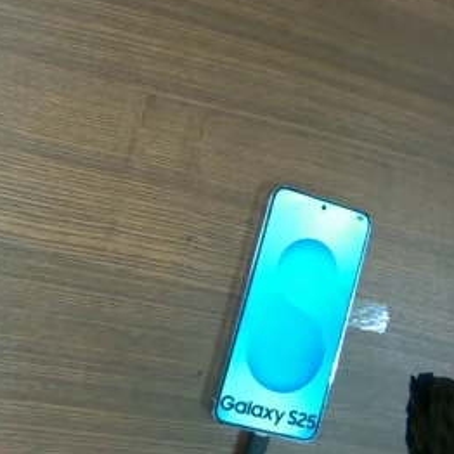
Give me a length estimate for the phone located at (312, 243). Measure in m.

Roughly 0.15 m

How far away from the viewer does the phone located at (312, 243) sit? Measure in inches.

Roughly 14 in

